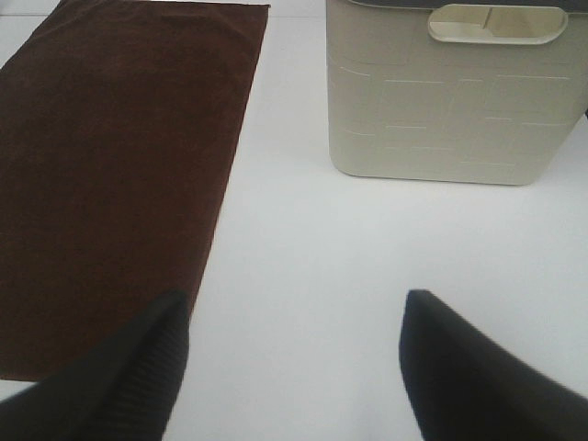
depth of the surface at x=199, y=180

It's about 47.1 centimetres away.

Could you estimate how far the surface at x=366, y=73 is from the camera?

I'd estimate 36.3 centimetres.

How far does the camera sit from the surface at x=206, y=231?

It's 43.2 centimetres away.

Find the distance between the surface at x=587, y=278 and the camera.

Somewhere near 39.2 centimetres.

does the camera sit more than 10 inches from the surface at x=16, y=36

yes

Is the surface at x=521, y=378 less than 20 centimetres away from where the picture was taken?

yes

